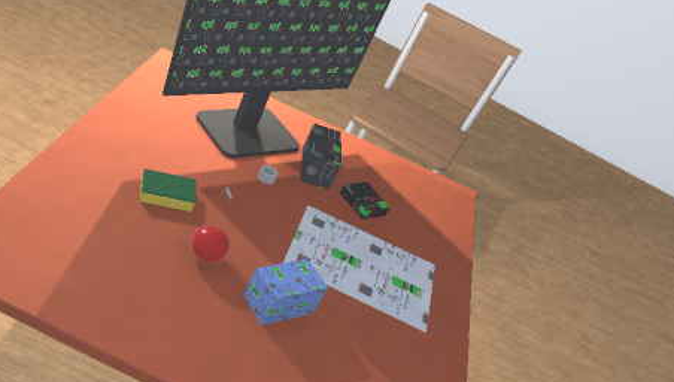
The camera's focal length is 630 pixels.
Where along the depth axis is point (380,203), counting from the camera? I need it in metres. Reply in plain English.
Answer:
Point (380,203) lies at roughly 1.44 metres from the camera.
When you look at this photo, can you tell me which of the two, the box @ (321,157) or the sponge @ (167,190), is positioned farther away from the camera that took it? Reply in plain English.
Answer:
Between the box @ (321,157) and the sponge @ (167,190), the object deeper in the scene is the box.
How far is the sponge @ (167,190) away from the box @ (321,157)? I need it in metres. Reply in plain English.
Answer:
The box @ (321,157) lies at a distance from the sponge @ (167,190) of about 0.37 metres.
